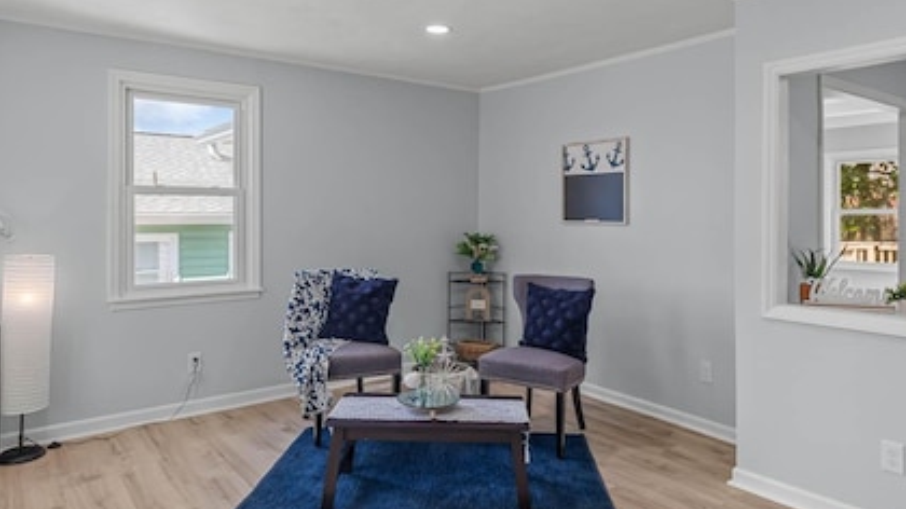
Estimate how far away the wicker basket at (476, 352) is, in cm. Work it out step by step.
Edges: (453, 346), (499, 346)
Real span ≈ 38.4 cm
Span in pixels = 499 - 453 = 46 px
Focal length ≈ 640 px
Distance = focal length · real span / span in pixels = 640 · 38.4 / 46 = 534.3 cm
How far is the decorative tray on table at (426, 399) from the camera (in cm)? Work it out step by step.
Edges: (399, 401), (460, 397)
Real span ≈ 29.9 cm
Span in pixels = √((460 - 399)² + (401 - 397)²) = 61 px
Distance = focal length · real span / span in pixels = 640 · 29.9 / 61 = 313.7 cm
